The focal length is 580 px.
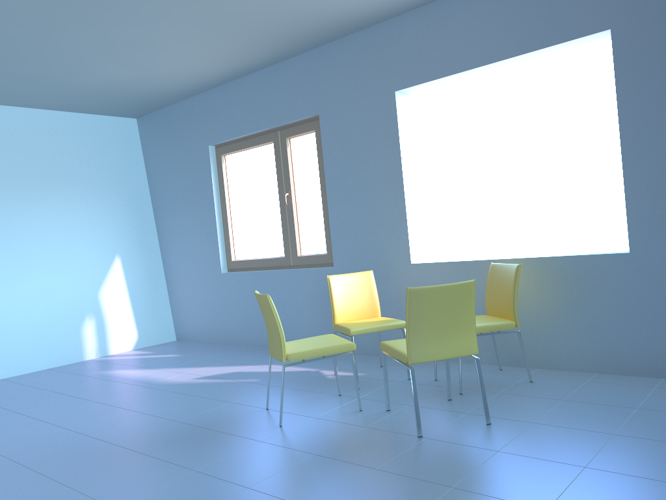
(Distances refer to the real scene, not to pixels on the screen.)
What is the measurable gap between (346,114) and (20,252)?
3.27 m

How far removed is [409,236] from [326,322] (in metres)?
1.11

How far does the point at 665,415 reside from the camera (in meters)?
2.65

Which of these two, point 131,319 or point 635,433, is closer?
point 635,433

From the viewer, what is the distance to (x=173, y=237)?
20.4ft

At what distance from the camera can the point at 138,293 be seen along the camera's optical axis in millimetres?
6102

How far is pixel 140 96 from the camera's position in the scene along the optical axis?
5.58 metres

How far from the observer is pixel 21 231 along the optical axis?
535 centimetres

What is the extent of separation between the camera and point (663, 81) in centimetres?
310

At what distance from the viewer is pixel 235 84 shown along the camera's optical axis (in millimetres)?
5352

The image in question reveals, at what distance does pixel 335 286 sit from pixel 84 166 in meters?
3.39

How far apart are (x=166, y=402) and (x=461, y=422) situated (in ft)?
6.38

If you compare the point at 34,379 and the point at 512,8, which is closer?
the point at 512,8

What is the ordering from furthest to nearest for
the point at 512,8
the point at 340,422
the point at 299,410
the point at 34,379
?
the point at 34,379 → the point at 512,8 → the point at 299,410 → the point at 340,422

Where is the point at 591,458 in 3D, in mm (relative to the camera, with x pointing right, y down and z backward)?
(1017, 820, -2268)

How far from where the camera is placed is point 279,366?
448 centimetres

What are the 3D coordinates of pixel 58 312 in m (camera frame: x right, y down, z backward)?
(-2.60, 0.59, -5.46)

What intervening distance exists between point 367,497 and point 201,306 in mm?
4154

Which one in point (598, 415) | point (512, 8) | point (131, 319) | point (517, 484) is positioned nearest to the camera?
point (517, 484)

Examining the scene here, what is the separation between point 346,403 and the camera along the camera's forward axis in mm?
3338

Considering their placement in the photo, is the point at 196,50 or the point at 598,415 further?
the point at 196,50

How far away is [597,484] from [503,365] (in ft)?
5.89

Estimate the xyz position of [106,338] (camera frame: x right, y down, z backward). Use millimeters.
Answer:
(-2269, 882, -5774)
